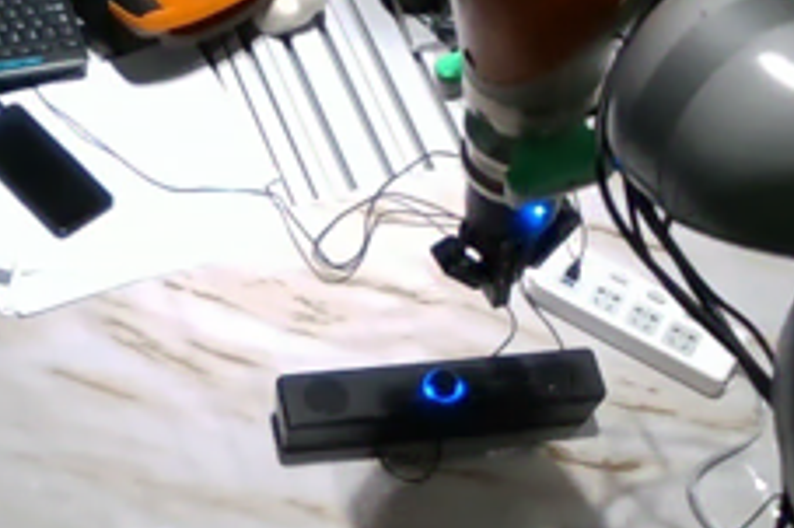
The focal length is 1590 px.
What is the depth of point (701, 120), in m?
0.859
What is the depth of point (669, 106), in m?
0.873
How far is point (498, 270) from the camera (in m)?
1.294
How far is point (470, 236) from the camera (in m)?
1.246
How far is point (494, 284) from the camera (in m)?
1.308
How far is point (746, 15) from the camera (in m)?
0.864
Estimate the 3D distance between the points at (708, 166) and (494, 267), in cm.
42.6
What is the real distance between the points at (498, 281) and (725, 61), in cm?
45.4
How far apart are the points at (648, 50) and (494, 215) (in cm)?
32.8
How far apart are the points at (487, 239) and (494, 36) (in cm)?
24.6
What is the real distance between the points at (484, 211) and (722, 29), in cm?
36.4
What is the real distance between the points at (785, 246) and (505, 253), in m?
0.402
